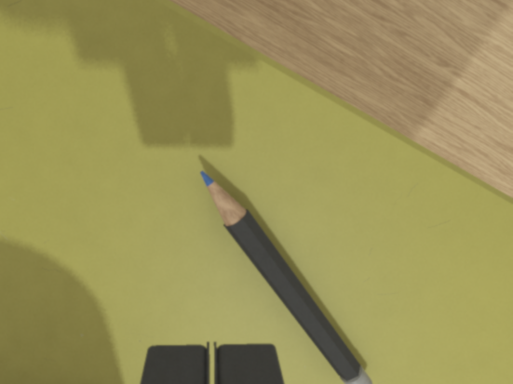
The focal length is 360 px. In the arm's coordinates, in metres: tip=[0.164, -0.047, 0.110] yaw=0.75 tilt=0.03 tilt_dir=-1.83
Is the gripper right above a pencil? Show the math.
Pencil: at (289, 288)
Where the gripper would land: (214, 247)
Offset right in the picture ≈ 0.028 m
Offset up in the picture ≈ -0.012 m
Picture right, in the arm's axes = (cos(yaw), sin(yaw)) = (cos(0.75), sin(0.75)) = (0.732, 0.682)
Picture up, in the arm's axes = (-sin(yaw), cos(yaw)) = (-0.682, 0.732)
Move = offset right × picture right + offset up × picture up = 0.028 × (0.732, 0.682) + (-0.012) × (-0.682, 0.732) = (0.029, 0.010) m
Target = tip + move = (0.164, -0.047) + (0.029, 0.010) = (0.193, -0.037) m
Length of the move = √(0.029² + 0.010²) = 0.031 m
Lined up (within 0.02 m)? 0.031 ≥ 0.02, so no
